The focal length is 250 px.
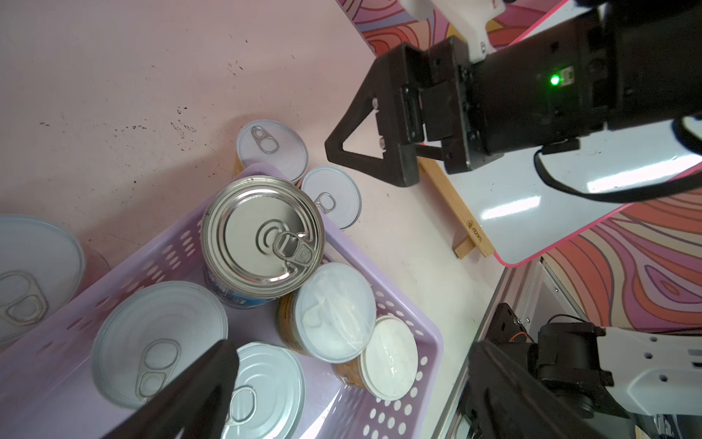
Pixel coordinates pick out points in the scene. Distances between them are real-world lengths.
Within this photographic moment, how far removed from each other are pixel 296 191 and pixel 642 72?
198mm

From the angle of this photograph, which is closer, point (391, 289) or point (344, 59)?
point (391, 289)

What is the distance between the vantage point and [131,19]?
0.300 metres

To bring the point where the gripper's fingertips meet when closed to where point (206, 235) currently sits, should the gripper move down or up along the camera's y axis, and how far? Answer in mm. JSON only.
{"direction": "up", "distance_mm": 38}

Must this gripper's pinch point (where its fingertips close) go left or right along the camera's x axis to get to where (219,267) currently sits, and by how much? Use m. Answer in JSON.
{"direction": "left", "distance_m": 0.085}

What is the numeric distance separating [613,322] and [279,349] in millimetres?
729

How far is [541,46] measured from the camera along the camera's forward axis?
4.80 inches

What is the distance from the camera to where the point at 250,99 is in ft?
1.117

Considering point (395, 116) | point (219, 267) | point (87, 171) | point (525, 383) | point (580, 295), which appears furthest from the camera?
point (580, 295)

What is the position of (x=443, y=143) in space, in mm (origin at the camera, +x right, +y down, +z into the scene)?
(51, -37, 137)

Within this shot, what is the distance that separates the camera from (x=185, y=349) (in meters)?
0.171

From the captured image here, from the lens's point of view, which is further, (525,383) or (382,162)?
(382,162)

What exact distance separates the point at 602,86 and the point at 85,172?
381 mm

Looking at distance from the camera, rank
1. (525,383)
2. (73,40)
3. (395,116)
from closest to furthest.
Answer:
(525,383) < (395,116) < (73,40)

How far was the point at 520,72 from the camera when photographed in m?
0.128

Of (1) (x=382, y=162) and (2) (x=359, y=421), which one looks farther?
(2) (x=359, y=421)

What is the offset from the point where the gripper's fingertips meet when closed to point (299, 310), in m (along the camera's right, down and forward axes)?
(-0.042, 0.020, 0.100)

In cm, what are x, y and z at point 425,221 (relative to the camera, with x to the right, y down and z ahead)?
(12.5, 0.9, 42.1)

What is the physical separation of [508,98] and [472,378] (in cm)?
13.0

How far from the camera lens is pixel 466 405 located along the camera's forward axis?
1.080 feet

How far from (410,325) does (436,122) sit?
201mm

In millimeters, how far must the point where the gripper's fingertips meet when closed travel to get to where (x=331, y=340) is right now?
111

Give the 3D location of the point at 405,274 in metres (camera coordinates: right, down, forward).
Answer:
(0.079, 0.082, 0.363)

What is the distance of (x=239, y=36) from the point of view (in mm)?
370

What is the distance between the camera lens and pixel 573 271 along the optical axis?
544mm

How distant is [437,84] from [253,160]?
185mm

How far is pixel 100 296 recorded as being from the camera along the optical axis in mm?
148
